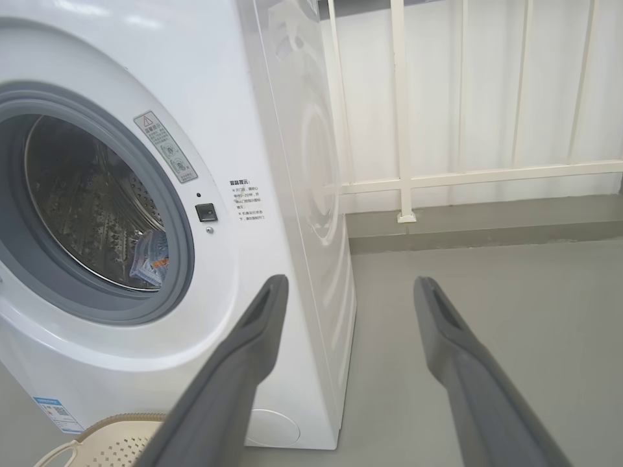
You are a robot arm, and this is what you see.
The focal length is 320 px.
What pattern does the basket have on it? Small holes
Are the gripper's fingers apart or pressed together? The fingers are apart, with a gap between them.
delta depth the surface at (279, 443) vs the machine at (290, 195) in centimeters? A rough figure will do. 15 cm.
Quick one: depth of the surface at (609, 237) in centimeters? A rough figure will do. 106 cm.
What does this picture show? A gripper's two dark fingers reach into view in front of a white front-loading washing machine, with a basket at the bottom left and a white railing behind on a grey floor.
